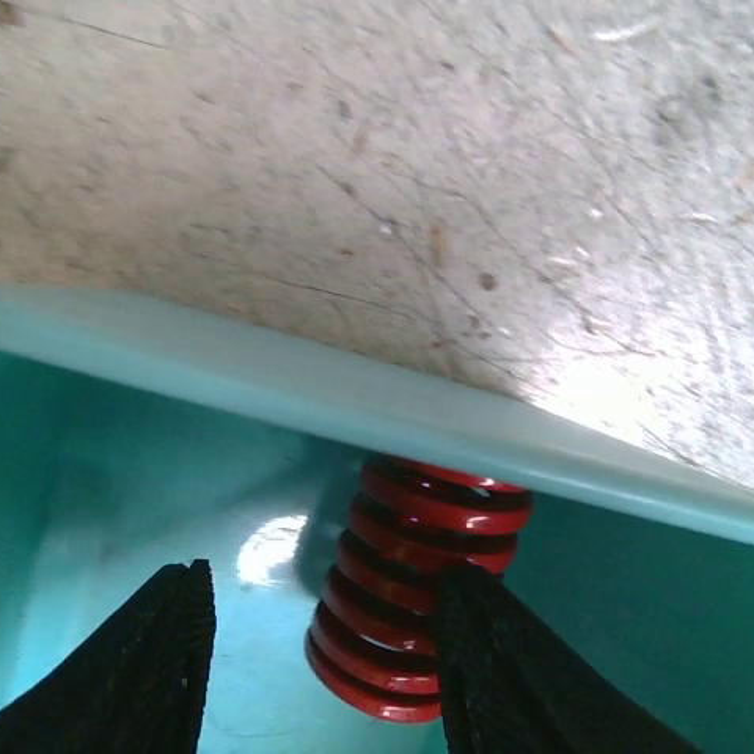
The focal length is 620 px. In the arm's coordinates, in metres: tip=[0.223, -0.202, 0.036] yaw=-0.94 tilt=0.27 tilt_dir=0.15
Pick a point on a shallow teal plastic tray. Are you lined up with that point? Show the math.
Shallow teal plastic tray: at (209, 428)
Going straight down, the gripper lands at: (323, 569)
Gap right in the image ≈ -0.020 m
Gap up in the image ≈ 0.021 m
Image right, in the arm's axes = (cos(yaw), sin(yaw)) = (cos(-0.94), sin(-0.94)) = (0.590, -0.808)
Image up, in the arm's axes = (-sin(yaw), cos(yaw)) = (0.808, 0.590)
Move = gap right · image right + gap up · image up = -0.020 · (0.590, -0.808) + 0.021 · (0.808, 0.590) = (0.005, 0.029) m
New position = tip + move = (0.223, -0.202) + (0.005, 0.029) = (0.228, -0.173) m
Distance to move = √(0.005² + 0.029²) = 0.029 m
Lined up (within 0.02 m)? 0.029 ≥ 0.02, so no
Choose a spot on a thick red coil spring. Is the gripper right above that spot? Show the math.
Thick red coil spring: at (421, 517)
Going straight down, the gripper lands at: (323, 569)
Gap right in the image ≈ 0.015 m
Gap up in the image ≈ 0.012 m
Image right, in the arm's axes = (cos(yaw), sin(yaw)) = (cos(-0.94), sin(-0.94)) = (0.590, -0.808)
Image up, in the arm's axes = (-sin(yaw), cos(yaw)) = (0.808, 0.590)
Move = gap right · image right + gap up · image up = 0.015 · (0.590, -0.808) + 0.012 · (0.808, 0.590) = (0.019, -0.005) m
New position = tip + move = (0.223, -0.202) + (0.019, -0.005) = (0.242, -0.207) m
Distance to move = √(0.019² + (-0.005)²) = 0.01965 m
Lined up (within 0.02 m)? 0.01965 < 0.02, so yes
